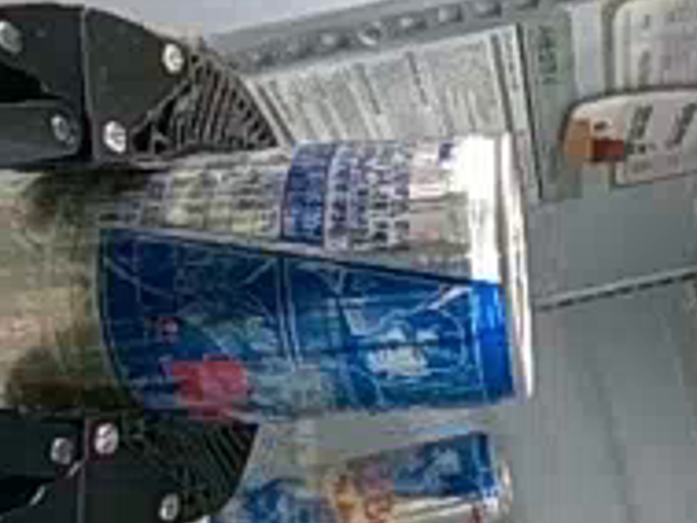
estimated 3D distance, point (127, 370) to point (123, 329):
0.8 cm
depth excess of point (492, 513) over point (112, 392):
18.6 cm
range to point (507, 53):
31.1 cm
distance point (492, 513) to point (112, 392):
23.0 cm
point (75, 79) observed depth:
14.2 cm
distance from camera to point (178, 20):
29.1 cm
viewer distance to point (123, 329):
15.1 cm
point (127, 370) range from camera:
15.3 cm
